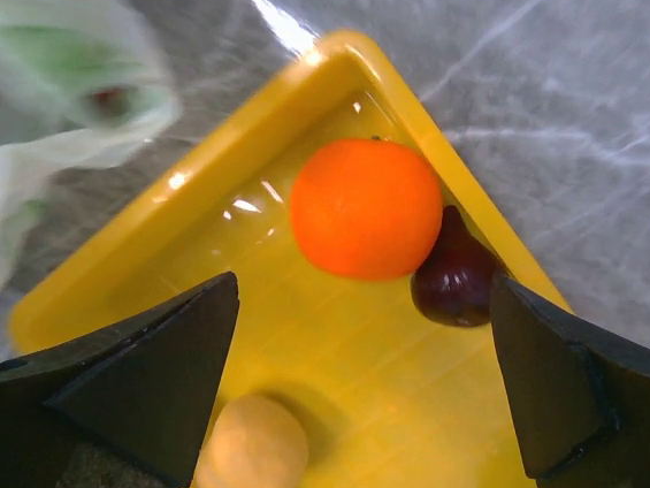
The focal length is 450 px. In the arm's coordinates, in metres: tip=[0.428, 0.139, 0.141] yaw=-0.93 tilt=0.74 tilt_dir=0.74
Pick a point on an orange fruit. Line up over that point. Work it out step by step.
Orange fruit: at (366, 196)
Where the gripper would land: (377, 252)
Offset right in the image ~ -0.004 m
Offset up in the image ~ 0.026 m
Image right, in the arm's axes = (cos(yaw), sin(yaw)) = (cos(-0.93), sin(-0.93)) = (0.598, -0.802)
Image up, in the arm's axes = (-sin(yaw), cos(yaw)) = (0.802, 0.598)
Move = offset right * image right + offset up * image up = -0.004 * (0.598, -0.802) + 0.026 * (0.802, 0.598) = (0.018, 0.019) m
New position = tip + move = (0.428, 0.139) + (0.018, 0.019) = (0.446, 0.158) m
Distance to move = sqrt(0.018**2 + 0.019**2) = 0.026 m
Lined up before moving (within 0.02 m)? 0.026 >= 0.02, so no
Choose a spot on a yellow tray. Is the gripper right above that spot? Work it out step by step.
Yellow tray: at (395, 393)
Where the gripper would land: (377, 252)
Offset right in the image ~ 0.004 m
Offset up in the image ~ -0.104 m
Image right, in the arm's axes = (cos(yaw), sin(yaw)) = (cos(-0.93), sin(-0.93)) = (0.598, -0.802)
Image up, in the arm's axes = (-sin(yaw), cos(yaw)) = (0.802, 0.598)
Move = offset right * image right + offset up * image up = 0.004 * (0.598, -0.802) + (-0.104) * (0.802, 0.598) = (-0.081, -0.065) m
New position = tip + move = (0.428, 0.139) + (-0.081, -0.065) = (0.347, 0.074) m
Distance to move = sqrt((-0.081)**2 + (-0.065)**2) = 0.104 m
Lined up (within 0.02 m)? 0.104 >= 0.02, so no
